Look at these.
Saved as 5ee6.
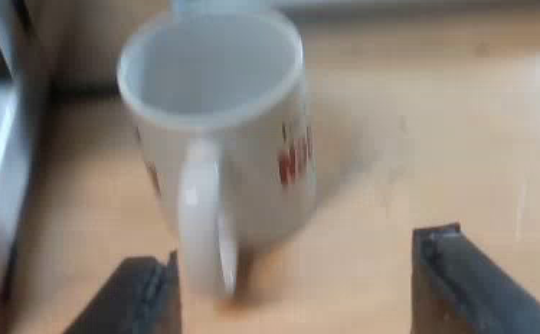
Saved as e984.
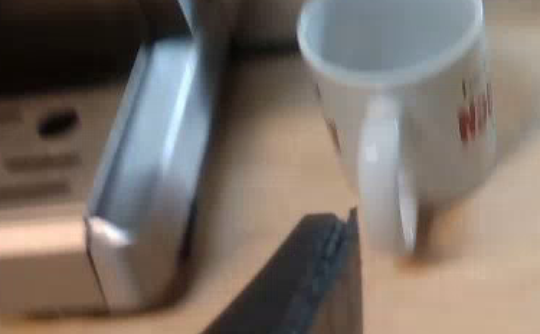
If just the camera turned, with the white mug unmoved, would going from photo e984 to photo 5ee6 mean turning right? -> Yes
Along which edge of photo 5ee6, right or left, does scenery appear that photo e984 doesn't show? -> Right
